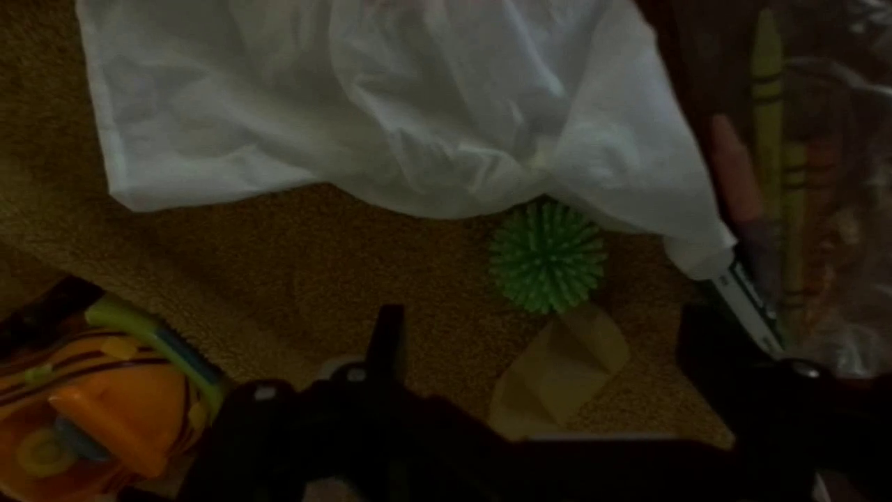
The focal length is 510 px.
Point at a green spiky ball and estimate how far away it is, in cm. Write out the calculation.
Position in the image: (549, 255)
Endpoints: (506, 221), (588, 294)
Size in pixels = √((588 − 506)² + (294 − 221)²) = 110 px
Actual size ≈ 3.6 cm
Depth = focal length × actual size / size in pixels = 510 × 3.6 / 110 = 16.7 cm
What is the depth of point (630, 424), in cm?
20.6
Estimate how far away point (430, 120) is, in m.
0.118
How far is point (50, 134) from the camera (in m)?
0.176
